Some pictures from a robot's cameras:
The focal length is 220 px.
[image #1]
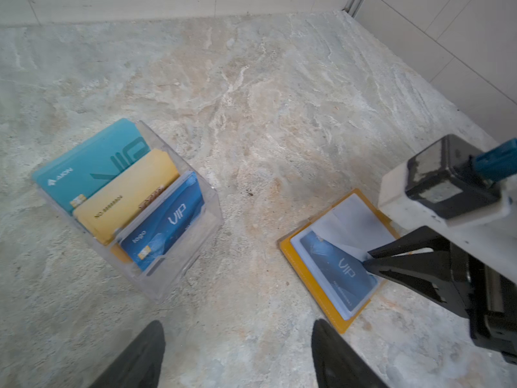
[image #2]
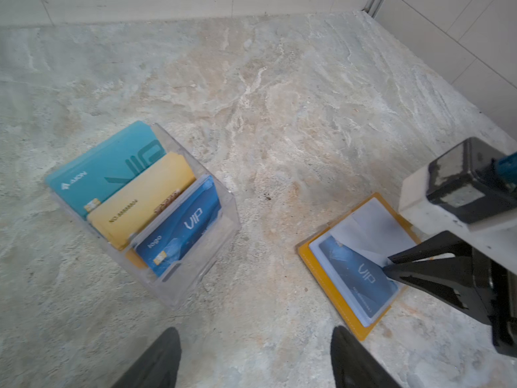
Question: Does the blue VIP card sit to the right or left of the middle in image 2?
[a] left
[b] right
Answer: [a]

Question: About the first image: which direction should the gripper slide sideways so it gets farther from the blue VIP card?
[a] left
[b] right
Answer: [b]

